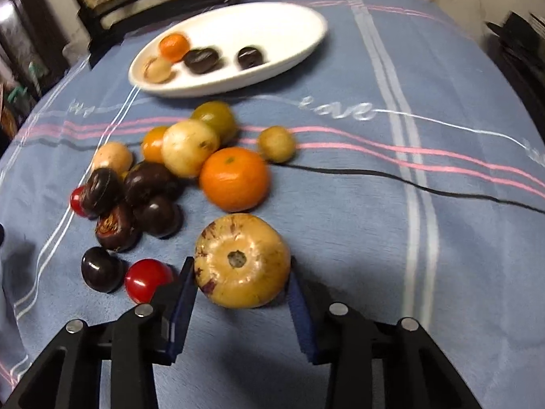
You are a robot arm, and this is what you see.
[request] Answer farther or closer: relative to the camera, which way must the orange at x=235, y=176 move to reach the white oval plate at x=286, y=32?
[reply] Farther
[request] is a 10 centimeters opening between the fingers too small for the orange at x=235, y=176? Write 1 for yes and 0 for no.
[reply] 0
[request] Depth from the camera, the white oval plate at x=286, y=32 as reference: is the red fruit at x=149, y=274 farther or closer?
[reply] Closer
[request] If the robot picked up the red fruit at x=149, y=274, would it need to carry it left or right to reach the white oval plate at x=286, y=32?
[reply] Right
